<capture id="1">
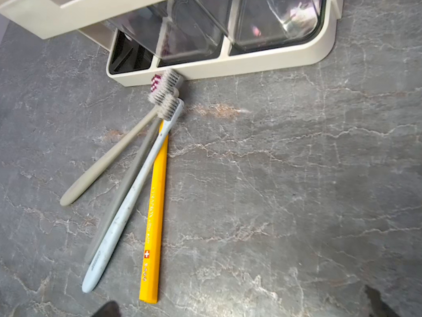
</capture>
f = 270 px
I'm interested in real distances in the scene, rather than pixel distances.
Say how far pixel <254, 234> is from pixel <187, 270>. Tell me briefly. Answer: About 61 mm, straight-line.
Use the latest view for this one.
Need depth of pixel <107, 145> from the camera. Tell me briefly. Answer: Approximately 303 mm.
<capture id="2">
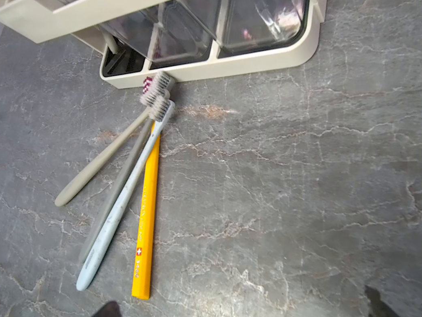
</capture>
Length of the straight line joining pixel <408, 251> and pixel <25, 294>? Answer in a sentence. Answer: The distance is about 374 mm.
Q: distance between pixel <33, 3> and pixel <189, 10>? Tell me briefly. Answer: Roughly 107 mm in a straight line.
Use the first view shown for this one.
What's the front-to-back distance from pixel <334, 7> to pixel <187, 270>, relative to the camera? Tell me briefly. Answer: Something like 32 mm.
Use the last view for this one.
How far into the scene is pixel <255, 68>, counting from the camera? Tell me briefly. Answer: 211 mm or so.
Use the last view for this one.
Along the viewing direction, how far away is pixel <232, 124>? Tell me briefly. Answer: 217 mm or so.
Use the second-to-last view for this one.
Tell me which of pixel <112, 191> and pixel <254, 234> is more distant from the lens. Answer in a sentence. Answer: Pixel <112, 191> is further away.
